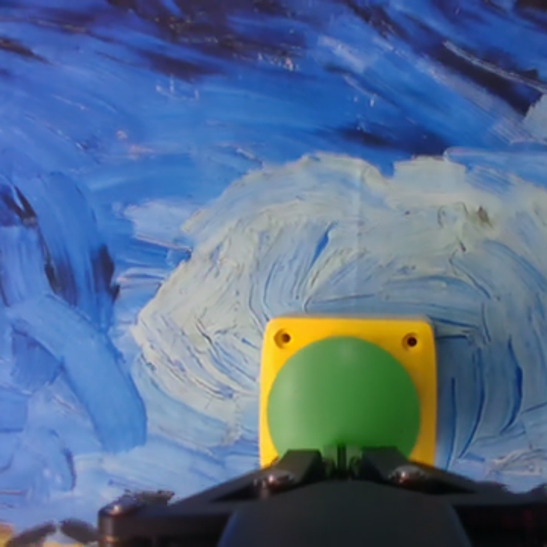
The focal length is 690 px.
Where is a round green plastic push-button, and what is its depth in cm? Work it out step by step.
Pixel: (344, 401)
Endpoints: (269, 395), (417, 397)
Size in pixels = sqrt((417 - 269)^2 + (397 - 395)^2) = 148 px
Real size: about 5.6 cm
Distance from the camera = focal length * real size / size in pixels = 690 * 5.6 / 148 = 26.1 cm
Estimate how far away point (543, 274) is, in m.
0.335
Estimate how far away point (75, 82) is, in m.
0.361
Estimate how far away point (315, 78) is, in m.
0.350
